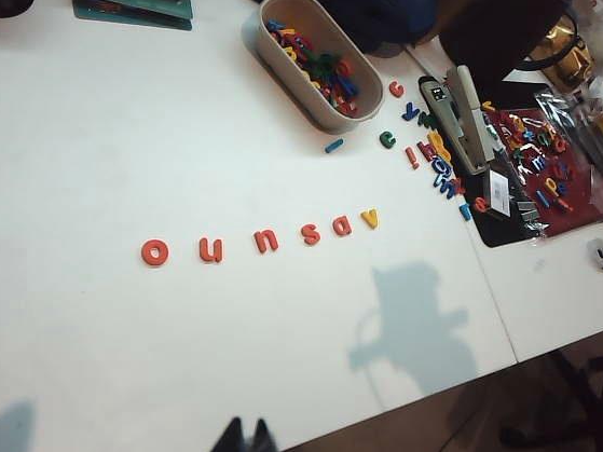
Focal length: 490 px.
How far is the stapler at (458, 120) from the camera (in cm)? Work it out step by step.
Real size ≈ 13.4 cm
Edge pixels: (448, 90), (476, 174)
Apparent size = √((476 − 448)² + (174 − 90)²) = 89 px
Depth = focal length × real size / apparent size = 490 × 13.4 / 89 = 73.8 cm
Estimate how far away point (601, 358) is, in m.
1.707
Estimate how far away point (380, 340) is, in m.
0.554
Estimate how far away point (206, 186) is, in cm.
51.9
